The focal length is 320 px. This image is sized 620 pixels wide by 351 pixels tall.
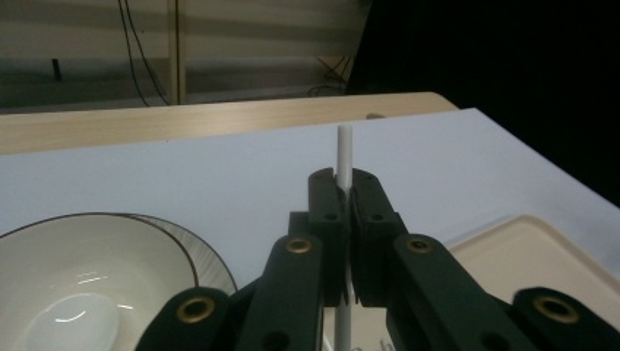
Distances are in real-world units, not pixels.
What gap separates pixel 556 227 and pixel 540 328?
0.475m

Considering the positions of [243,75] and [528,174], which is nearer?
[528,174]

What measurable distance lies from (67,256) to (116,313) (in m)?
0.046

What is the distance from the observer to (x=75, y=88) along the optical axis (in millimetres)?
1364

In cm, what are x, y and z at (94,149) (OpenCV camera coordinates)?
(-21.3, -2.5, 31.1)

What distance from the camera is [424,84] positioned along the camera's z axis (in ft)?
4.602

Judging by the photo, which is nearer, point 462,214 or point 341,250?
point 341,250

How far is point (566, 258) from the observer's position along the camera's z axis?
374mm

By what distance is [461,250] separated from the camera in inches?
13.21

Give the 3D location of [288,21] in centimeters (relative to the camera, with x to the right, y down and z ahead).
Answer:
(-10.0, -76.2, 156.4)

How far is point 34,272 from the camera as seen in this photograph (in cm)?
17.0

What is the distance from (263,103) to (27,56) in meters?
1.114

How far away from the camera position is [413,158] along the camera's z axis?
0.453m

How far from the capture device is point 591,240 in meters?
0.418

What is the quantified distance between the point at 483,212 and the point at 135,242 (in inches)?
15.33

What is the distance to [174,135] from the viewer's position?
0.388m

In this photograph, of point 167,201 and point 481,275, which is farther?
point 481,275
